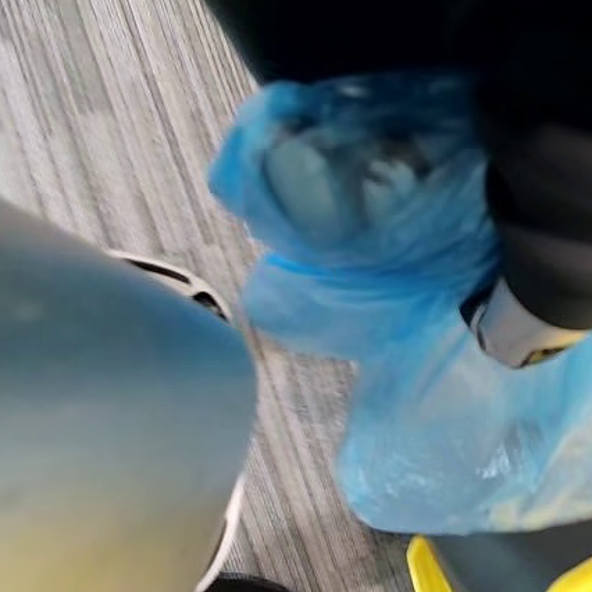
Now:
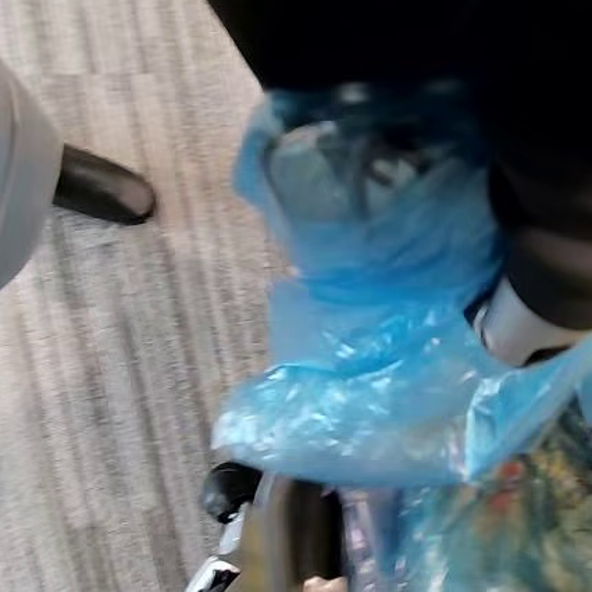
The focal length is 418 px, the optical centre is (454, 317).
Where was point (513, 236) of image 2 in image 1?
on the gripper
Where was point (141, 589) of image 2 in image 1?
out of view
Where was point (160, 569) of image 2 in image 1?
out of view
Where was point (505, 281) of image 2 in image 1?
on the gripper
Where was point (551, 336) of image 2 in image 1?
on the gripper
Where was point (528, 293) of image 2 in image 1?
on the gripper
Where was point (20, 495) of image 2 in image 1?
out of view
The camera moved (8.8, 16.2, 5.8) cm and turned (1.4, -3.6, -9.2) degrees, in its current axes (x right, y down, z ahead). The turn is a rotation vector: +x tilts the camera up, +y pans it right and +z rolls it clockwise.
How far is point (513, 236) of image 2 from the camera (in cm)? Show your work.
Match in image 1: it moves with the camera, so can't triangulate
Depth ≈ 7.5 cm
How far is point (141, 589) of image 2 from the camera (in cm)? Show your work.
Match in image 1: out of view, so can't triangulate
Depth ≈ 48.7 cm
